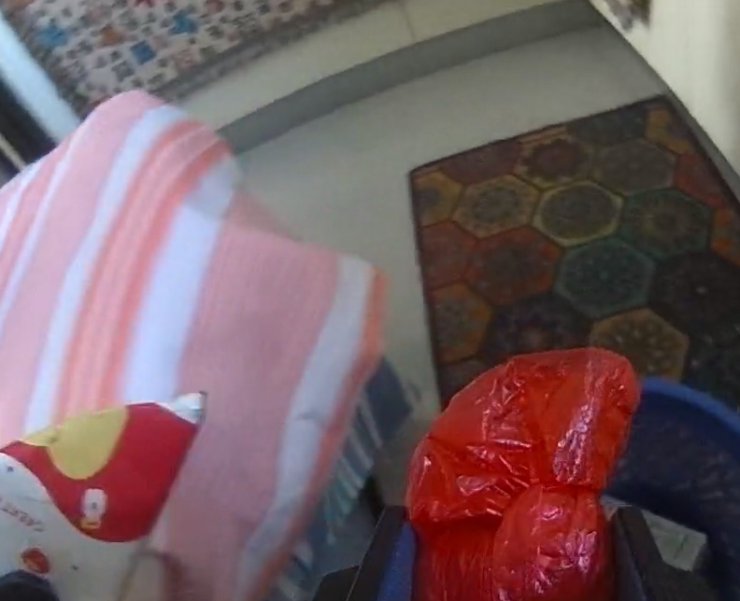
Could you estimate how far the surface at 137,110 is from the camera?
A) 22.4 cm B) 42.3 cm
B
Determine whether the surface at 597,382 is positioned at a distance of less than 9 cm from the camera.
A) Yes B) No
B
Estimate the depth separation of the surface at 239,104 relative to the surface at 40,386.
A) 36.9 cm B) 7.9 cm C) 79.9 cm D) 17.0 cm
C
